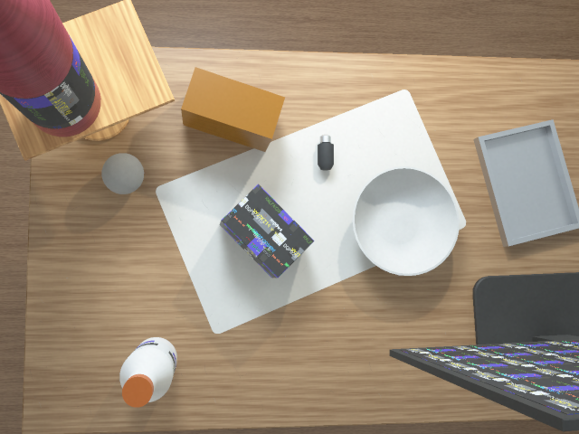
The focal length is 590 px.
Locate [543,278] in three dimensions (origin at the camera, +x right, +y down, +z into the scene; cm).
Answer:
(37.5, 9.2, 89.2)

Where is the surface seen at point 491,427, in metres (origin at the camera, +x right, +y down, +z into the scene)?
(0.520, 0.542, 1.545)

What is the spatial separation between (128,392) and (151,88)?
35.7 centimetres

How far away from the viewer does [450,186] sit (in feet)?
2.938

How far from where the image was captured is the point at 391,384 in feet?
2.799

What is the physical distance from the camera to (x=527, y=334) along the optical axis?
0.880 m

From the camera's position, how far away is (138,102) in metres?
0.705

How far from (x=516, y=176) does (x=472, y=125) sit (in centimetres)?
10.2

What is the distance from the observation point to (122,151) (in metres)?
0.829

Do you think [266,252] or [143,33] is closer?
[143,33]

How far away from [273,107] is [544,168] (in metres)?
0.436

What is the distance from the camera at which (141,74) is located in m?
0.709

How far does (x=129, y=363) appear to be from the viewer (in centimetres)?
65.6

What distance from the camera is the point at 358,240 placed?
0.822m

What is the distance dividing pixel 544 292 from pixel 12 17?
0.786m

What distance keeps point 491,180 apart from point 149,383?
579 millimetres

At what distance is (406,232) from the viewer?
0.874 m

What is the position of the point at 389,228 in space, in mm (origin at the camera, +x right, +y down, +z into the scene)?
(146, 17, 871)
